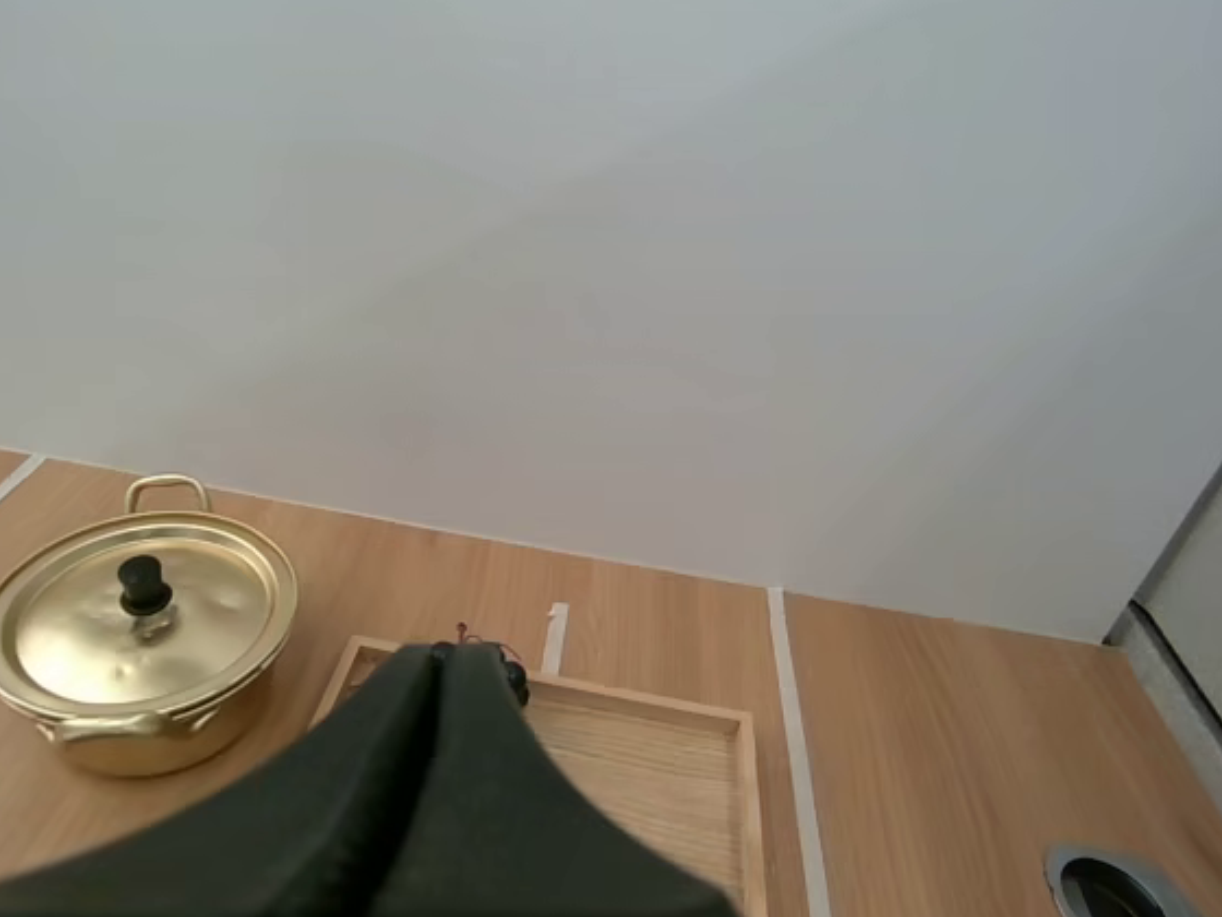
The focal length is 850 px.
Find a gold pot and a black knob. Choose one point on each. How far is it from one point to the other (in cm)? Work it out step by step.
Gold pot: pixel (134, 638), depth: about 46.1 cm
Black knob: pixel (145, 597), depth: about 47.2 cm
Gap across the image: about 2.1 cm
Depth gap = 47.2 - 46.1 = 1.1 cm
Total distance = sqrt(gap across the image^2 + depth gap^2) = sqrt(2.1^2 + 1.1^2) = 2.4 cm
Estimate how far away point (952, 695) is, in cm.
59.4
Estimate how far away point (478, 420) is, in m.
0.624
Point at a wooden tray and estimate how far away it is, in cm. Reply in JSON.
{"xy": [662, 765], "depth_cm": 50.9}
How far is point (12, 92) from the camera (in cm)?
53.5
